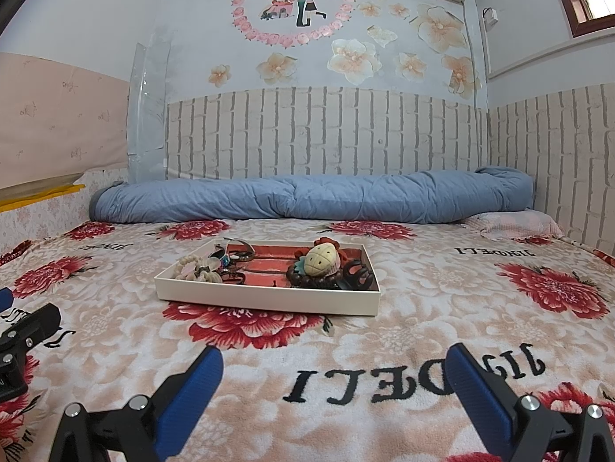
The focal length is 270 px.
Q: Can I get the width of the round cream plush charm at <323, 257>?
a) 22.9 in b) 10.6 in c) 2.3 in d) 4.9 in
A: c
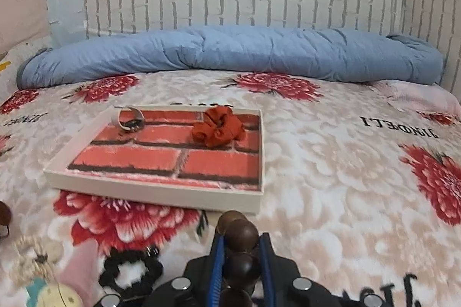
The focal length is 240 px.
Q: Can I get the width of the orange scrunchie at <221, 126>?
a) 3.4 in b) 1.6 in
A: a
